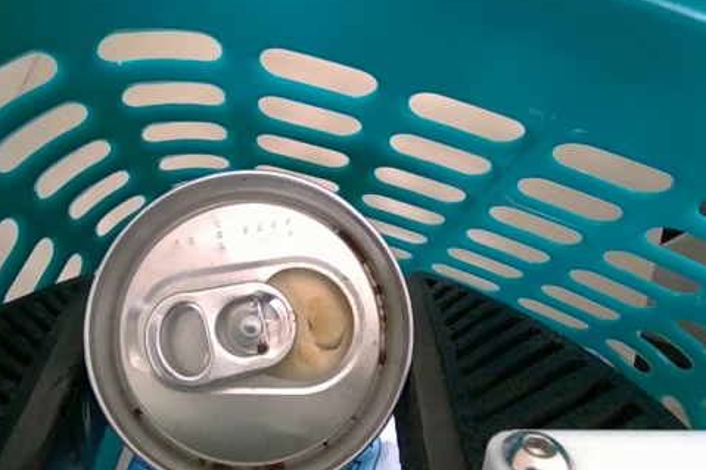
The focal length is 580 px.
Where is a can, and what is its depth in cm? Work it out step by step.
Position in the image: (249, 326)
Edges: (132, 450), (365, 218)
Size in the image = √((365 − 132)² + (450 − 218)²) = 329 px
Real size ≈ 5.7 cm
Depth = focal length × real size / size in the image = 580 × 5.7 / 329 = 10.0 cm
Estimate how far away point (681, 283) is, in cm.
15.5
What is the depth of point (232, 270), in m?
0.106
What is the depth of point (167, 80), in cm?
13.2
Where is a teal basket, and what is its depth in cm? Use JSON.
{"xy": [537, 102], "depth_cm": 11.4}
